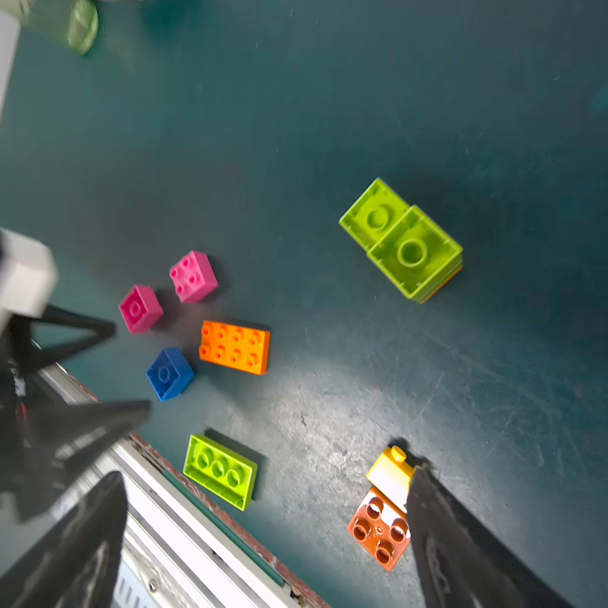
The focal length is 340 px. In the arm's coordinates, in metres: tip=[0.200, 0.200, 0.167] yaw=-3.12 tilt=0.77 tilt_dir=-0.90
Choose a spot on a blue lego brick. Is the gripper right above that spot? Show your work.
Blue lego brick: pixel (171, 372)
Spot straight below the gripper: (380, 406)
Error right in the image: about -0.176 m
Error up in the image: about 0.013 m
Image right, in the arm's axes = (cos(yaw), sin(yaw)) = (cos(-3.12), sin(-3.12)) = (-1.000, -0.022)
Image up, in the arm's axes = (-sin(yaw), cos(yaw)) = (0.022, -1.000)
Move = error right * image right + error up * image up = -0.176 * (-1.000, -0.022) + 0.013 * (0.022, -1.000) = (0.176, -0.009) m
New position = tip + move = (0.200, 0.200) + (0.176, -0.009) = (0.376, 0.191) m
Distance to move = sqrt(0.176^2 + (-0.009)^2) = 0.176 m
Lined up (within 0.02 m)? 0.176 >= 0.02, so no
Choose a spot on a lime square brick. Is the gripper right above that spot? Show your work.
Lime square brick: pixel (380, 207)
Spot straight below the gripper: (380, 406)
Error right in the image: about 0.012 m
Error up in the image: about 0.112 m
Image right, in the arm's axes = (cos(yaw), sin(yaw)) = (cos(-3.12), sin(-3.12)) = (-1.000, -0.022)
Image up, in the arm's axes = (-sin(yaw), cos(yaw)) = (0.022, -1.000)
Move = error right * image right + error up * image up = 0.012 * (-1.000, -0.022) + 0.112 * (0.022, -1.000) = (-0.010, -0.112) m
New position = tip + move = (0.200, 0.200) + (-0.010, -0.112) = (0.190, 0.088) m
Distance to move = sqrt((-0.010)^2 + (-0.112)^2) = 0.112 m
Lined up (within 0.02 m)? 0.112 >= 0.02, so no
